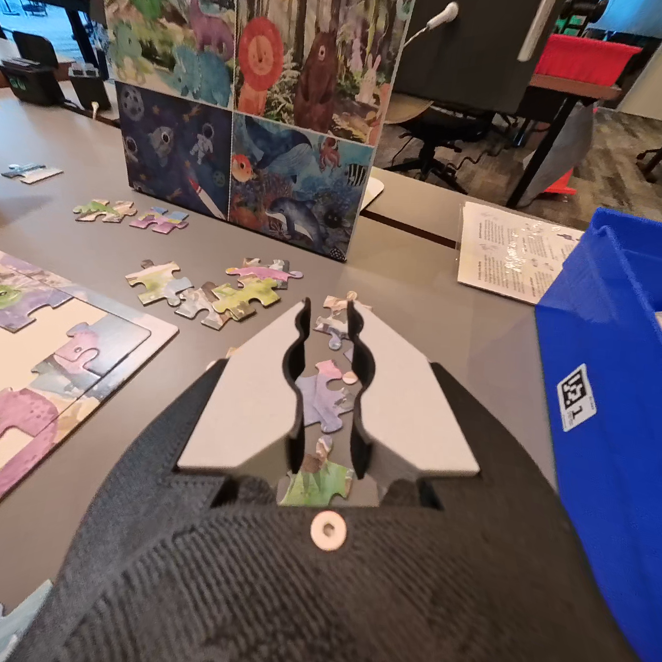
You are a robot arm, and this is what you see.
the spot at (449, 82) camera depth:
25 cm
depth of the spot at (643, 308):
16 cm
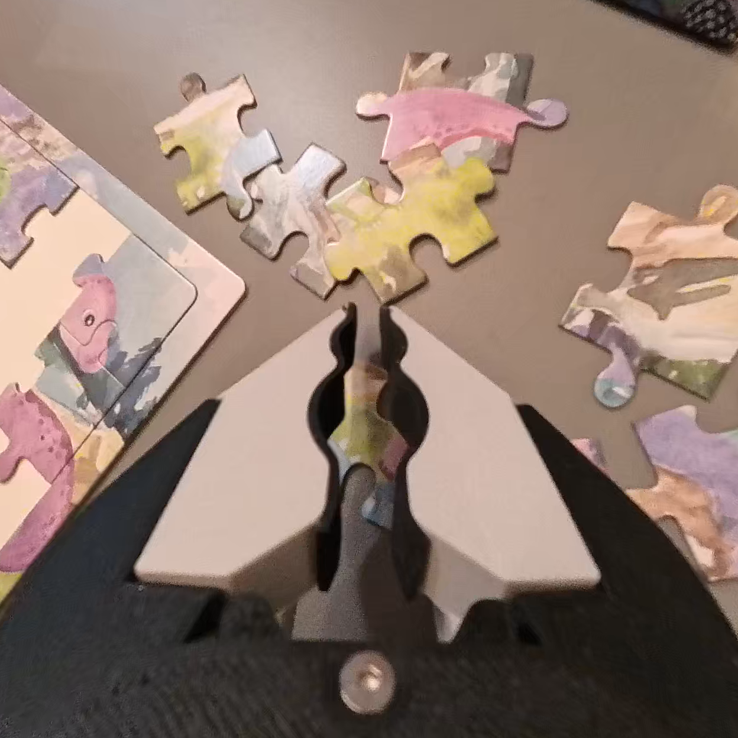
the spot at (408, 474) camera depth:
8 cm
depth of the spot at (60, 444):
19 cm
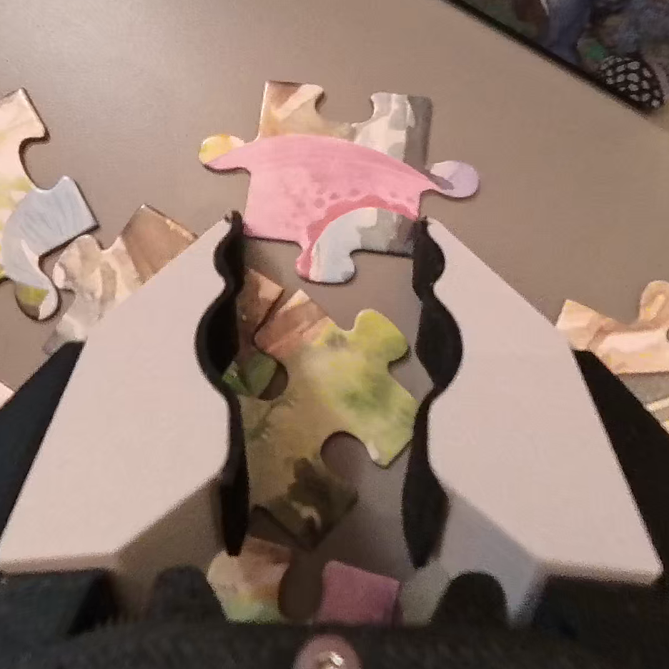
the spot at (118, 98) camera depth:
16 cm
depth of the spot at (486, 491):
7 cm
